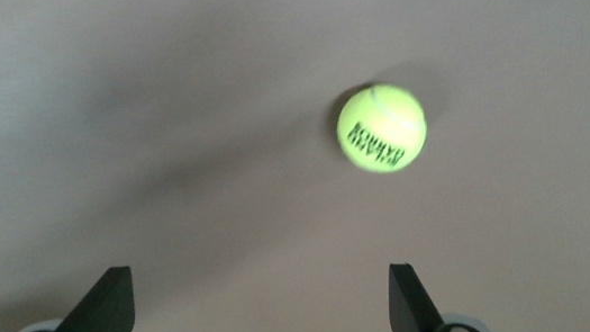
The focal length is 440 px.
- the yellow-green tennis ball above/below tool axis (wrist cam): up 0.037 meters
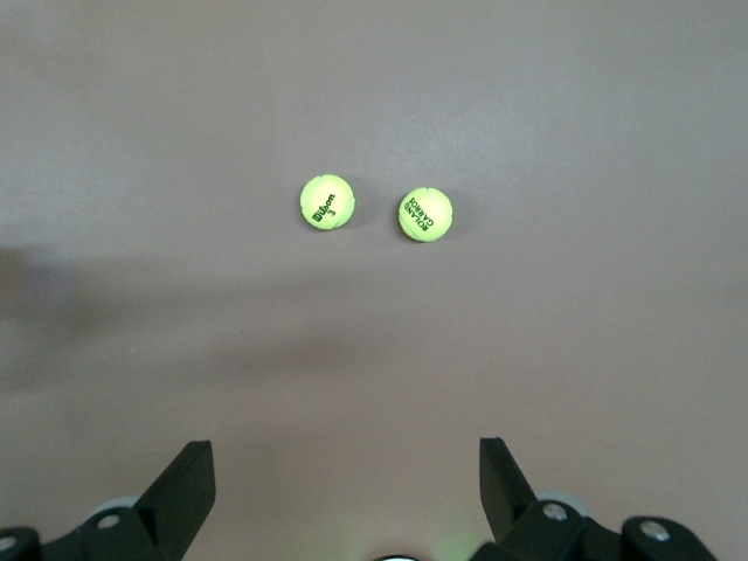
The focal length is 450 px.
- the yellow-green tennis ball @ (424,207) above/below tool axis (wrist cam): up 0.105 meters
